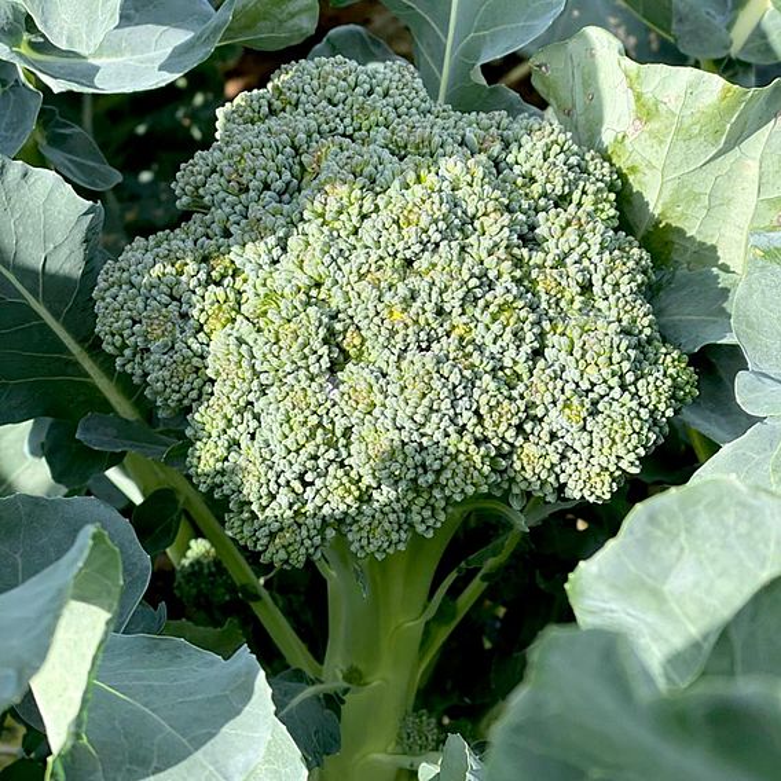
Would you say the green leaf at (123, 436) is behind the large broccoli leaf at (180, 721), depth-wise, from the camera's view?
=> yes
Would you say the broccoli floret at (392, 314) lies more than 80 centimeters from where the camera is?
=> no
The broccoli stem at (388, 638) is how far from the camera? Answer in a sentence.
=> The broccoli stem at (388, 638) sits 54.1 centimeters from the camera.
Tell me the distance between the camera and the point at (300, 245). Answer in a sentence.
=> In camera coordinates, the point at (300, 245) has a depth of 49.1 centimeters.
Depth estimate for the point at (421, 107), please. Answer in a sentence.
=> The z-distance from the camera to the point at (421, 107) is 53.0 centimeters.
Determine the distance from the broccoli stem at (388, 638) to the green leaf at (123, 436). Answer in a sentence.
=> The straight-line distance between the broccoli stem at (388, 638) and the green leaf at (123, 436) is 10.0 centimeters.
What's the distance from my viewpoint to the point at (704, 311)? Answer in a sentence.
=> In this image, the depth of the point at (704, 311) is roughly 51.4 centimeters.
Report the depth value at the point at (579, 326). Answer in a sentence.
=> Looking through the camera, the point at (579, 326) is about 49.1 centimeters away.
